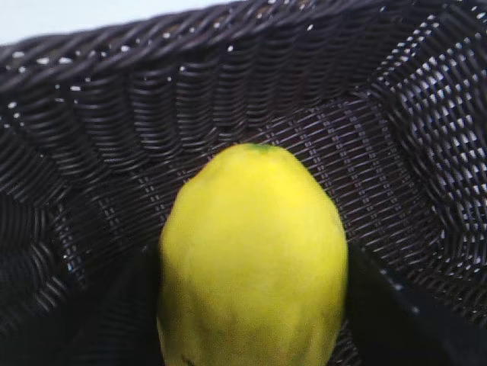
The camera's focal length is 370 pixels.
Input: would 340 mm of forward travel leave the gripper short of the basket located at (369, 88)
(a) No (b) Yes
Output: a
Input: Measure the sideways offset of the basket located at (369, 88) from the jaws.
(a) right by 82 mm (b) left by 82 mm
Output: a
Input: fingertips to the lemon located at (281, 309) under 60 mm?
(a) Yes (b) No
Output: a
